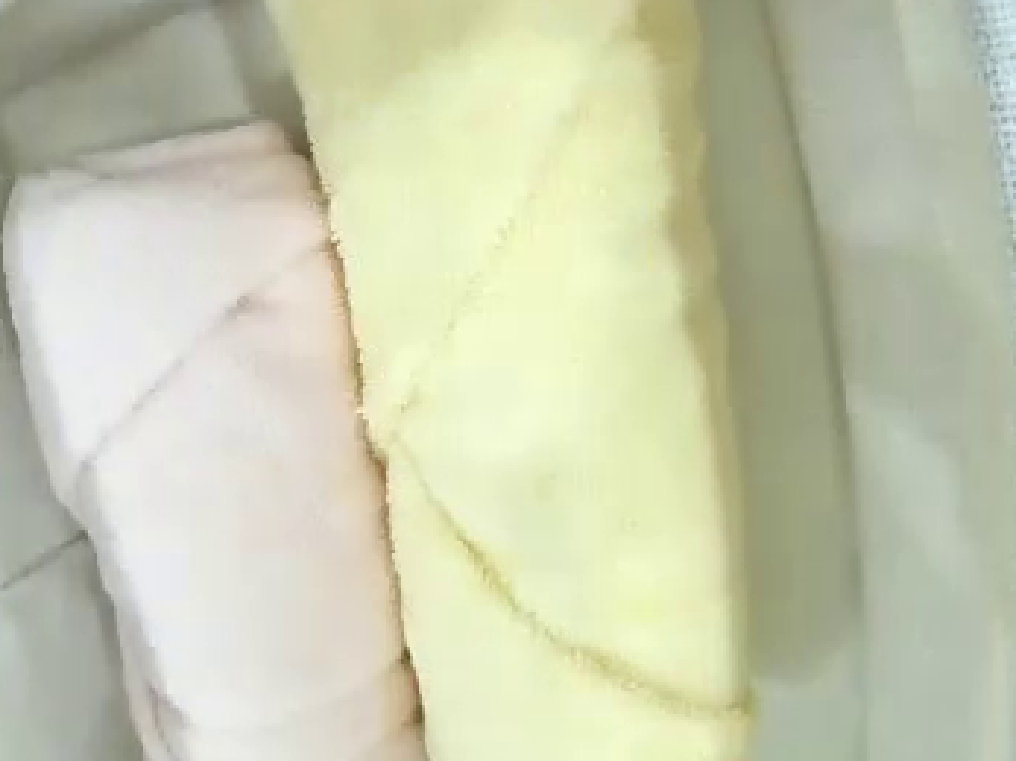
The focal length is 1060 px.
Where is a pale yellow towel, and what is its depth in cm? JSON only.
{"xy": [543, 332], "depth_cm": 18.2}
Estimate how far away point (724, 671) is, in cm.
21.5
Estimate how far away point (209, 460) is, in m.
0.210
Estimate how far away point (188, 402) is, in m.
0.205
